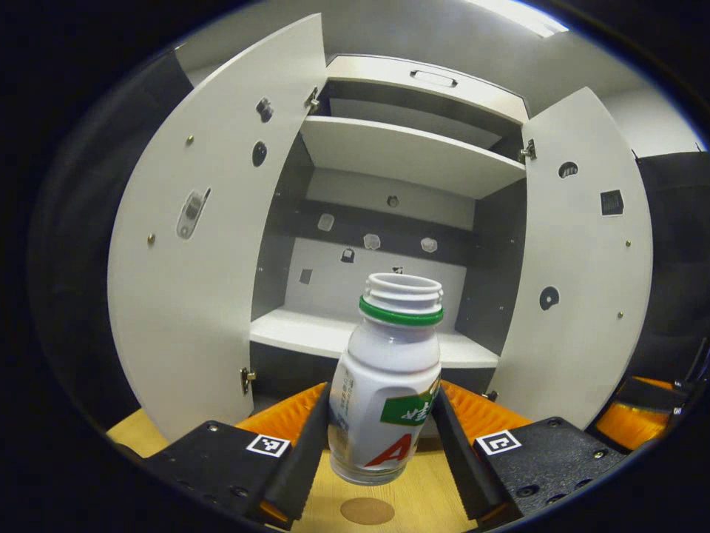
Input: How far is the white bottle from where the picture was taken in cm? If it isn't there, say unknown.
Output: Around 8.2 cm
